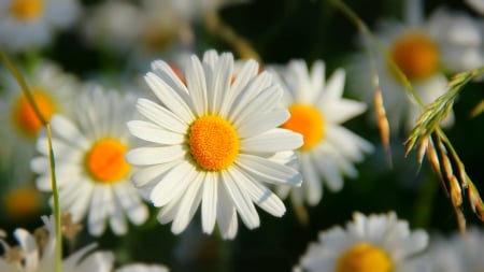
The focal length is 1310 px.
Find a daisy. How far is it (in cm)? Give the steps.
Pixel: (212, 143)
Edges: (205, 53), (227, 238)
Size in pixels = √((227 − 205)² + (238 − 53)²) = 186 px
Physical size ≈ 4.6 cm
Depth = focal length × physical size / size in pixels = 1310 × 4.6 / 186 = 32.4 cm
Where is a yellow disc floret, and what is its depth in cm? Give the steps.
Pixel: (213, 143)
Edges: (203, 117), (223, 169)
Size in pixels = √((223 − 203)² + (169 − 117)²) = 56 px
Physical size ≈ 1.4 cm
Depth = focal length × physical size / size in pixels = 1310 × 1.4 / 56 = 32.7 cm
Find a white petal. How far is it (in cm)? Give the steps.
Pixel: (268, 170)
Edges: (236, 160), (300, 181)
Size in pixels = √((300 − 236)² + (181 − 160)²) = 67 px
Physical size ≈ 1.7 cm
Depth = focal length × physical size / size in pixels = 1310 × 1.7 / 67 = 33.2 cm
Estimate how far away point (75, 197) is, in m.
0.383
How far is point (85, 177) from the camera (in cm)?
39.2
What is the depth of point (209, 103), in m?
0.329
